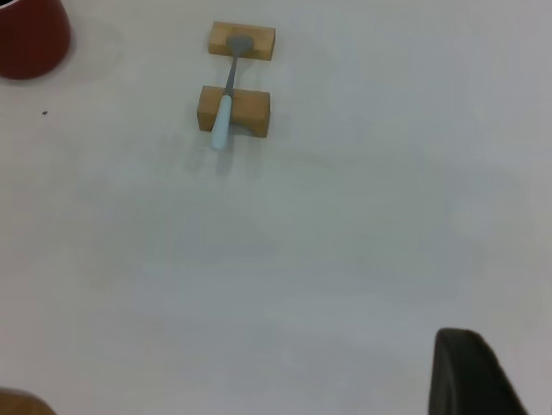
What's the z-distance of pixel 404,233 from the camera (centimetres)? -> 51.8 cm
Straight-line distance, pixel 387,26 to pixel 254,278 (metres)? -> 0.298 m
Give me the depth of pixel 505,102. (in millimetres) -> 583 mm
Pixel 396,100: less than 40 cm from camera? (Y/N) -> N
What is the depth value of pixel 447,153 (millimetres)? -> 555 mm
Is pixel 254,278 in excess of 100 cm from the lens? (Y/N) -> N
